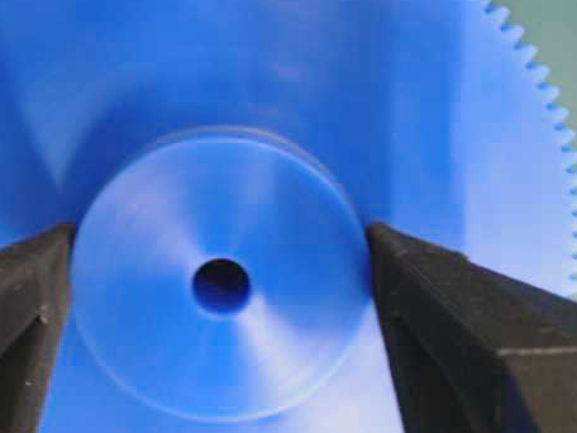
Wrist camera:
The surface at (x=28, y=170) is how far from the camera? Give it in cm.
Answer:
17.0cm
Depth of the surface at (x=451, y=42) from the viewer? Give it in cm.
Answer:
16.9cm
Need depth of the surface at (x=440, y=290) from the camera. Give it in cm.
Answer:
12.4cm
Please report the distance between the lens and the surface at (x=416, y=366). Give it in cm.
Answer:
14.0cm
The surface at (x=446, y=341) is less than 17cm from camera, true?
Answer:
Yes
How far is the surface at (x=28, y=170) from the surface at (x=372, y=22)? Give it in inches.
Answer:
3.1in
